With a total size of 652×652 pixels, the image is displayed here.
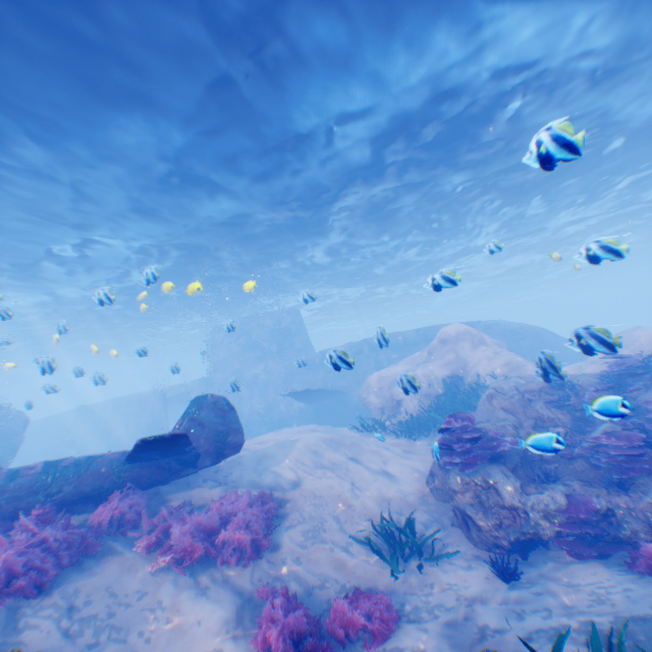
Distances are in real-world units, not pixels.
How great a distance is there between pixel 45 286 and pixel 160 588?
21.6m

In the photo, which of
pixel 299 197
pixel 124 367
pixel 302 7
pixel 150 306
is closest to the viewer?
pixel 302 7

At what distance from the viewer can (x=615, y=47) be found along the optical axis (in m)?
10.1

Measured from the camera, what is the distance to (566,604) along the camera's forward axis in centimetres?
489

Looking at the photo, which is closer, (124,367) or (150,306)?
(150,306)

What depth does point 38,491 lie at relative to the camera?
708 centimetres

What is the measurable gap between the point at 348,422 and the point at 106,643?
1875cm

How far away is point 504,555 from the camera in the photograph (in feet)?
22.8

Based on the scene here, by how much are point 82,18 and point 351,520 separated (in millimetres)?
13203

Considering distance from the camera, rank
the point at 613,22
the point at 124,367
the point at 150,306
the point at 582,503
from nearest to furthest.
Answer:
the point at 582,503, the point at 613,22, the point at 150,306, the point at 124,367

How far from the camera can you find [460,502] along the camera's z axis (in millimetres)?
7789

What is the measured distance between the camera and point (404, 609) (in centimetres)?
588

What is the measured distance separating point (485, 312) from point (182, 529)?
77801 mm

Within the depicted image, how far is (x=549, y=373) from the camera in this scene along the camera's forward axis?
24.0 feet

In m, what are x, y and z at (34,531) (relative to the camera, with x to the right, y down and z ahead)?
(-5.50, 3.87, 6.15)

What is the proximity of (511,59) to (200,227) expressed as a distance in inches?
554

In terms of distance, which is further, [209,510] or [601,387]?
[601,387]

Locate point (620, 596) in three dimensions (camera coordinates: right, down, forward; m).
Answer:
(4.36, 4.00, 4.82)

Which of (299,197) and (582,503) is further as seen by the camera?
(299,197)

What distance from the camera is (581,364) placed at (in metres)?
12.1

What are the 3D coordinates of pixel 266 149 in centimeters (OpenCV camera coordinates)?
(-217, -644, 1188)

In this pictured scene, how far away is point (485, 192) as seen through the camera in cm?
1788

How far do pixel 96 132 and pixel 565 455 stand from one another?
1584cm
